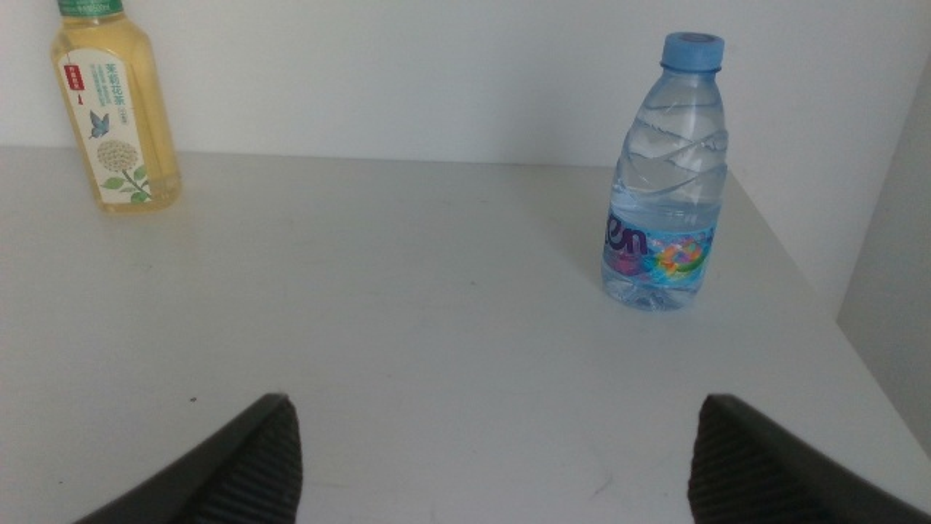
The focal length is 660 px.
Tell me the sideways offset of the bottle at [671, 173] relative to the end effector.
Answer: 11.1 centimeters right
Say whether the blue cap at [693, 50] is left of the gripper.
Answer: No
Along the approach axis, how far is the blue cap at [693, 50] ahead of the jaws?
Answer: Around 26.3 centimeters
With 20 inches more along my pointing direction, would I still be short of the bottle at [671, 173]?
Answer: No
